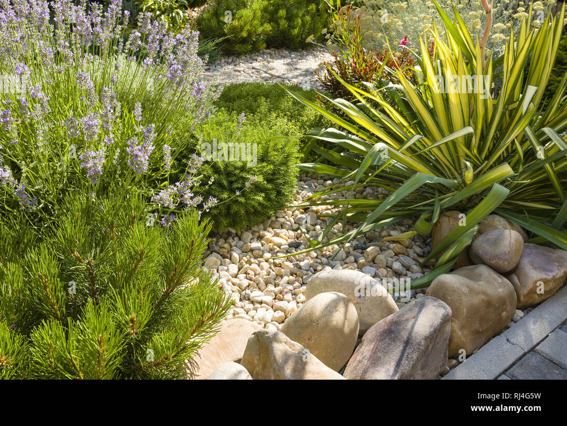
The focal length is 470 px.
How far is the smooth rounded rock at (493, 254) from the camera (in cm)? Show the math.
Edge pixels: (469, 249), (523, 249)
Real size ~ 28.0 cm
Size in pixels = 523 - 469 = 54 px
Depth = focal length * real size / size in pixels = 470 * 28.0 / 54 = 243.7 cm
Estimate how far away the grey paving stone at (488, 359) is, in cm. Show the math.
Edge pixels: (443, 379), (503, 334)
Real size ~ 31.9 cm
Size in pixels = sqrt((503 - 443)**2 + (379 - 334)**2) = 75 px
Depth = focal length * real size / size in pixels = 470 * 31.9 / 75 = 199.9 cm
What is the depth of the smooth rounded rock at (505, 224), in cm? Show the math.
Edge pixels: (478, 230), (527, 236)
Real size ~ 28.1 cm
Size in pixels = sqrt((527 - 478)**2 + (236 - 230)**2) = 49 px
Depth = focal length * real size / size in pixels = 470 * 28.1 / 49 = 269.5 cm
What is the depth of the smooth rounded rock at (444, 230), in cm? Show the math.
Edge pixels: (443, 212), (454, 269)
Real size ~ 33.8 cm
Size in pixels = sqrt((454 - 443)**2 + (269 - 212)**2) = 58 px
Depth = focal length * real size / size in pixels = 470 * 33.8 / 58 = 273.9 cm
